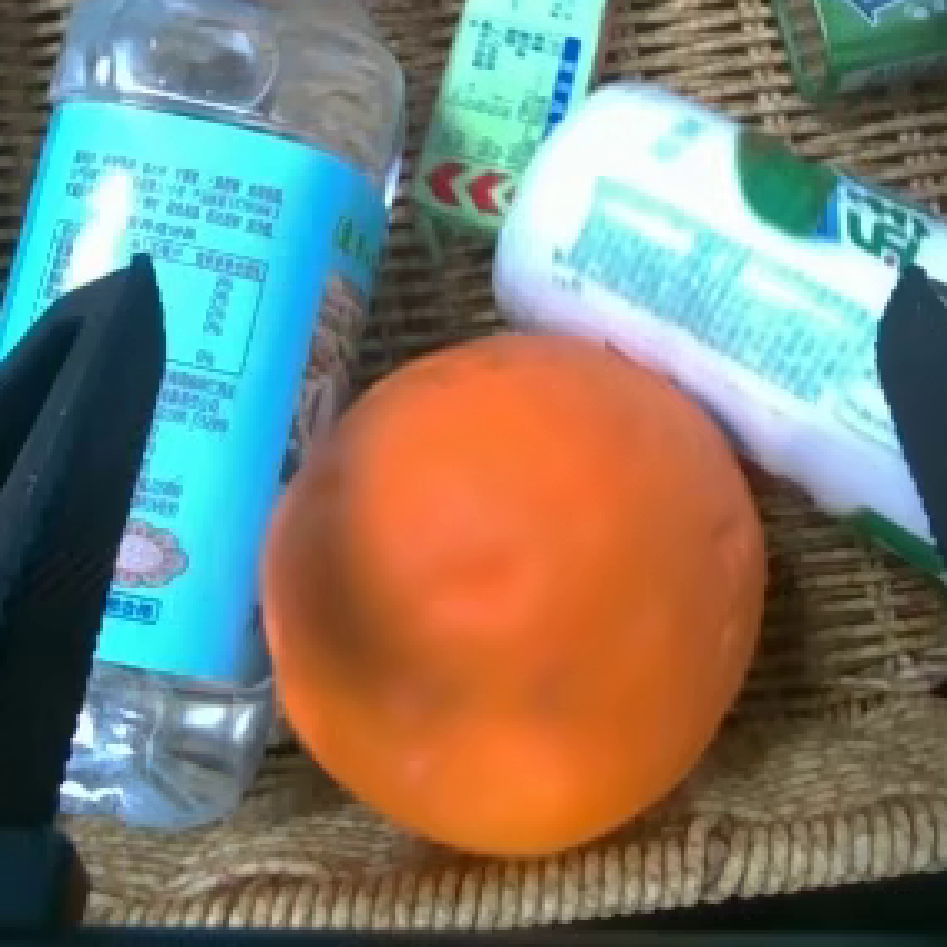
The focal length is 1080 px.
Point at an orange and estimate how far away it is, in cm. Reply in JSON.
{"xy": [516, 536], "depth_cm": 14.5}
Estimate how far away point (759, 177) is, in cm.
17.6
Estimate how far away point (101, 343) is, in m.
0.11
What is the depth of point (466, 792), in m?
0.15
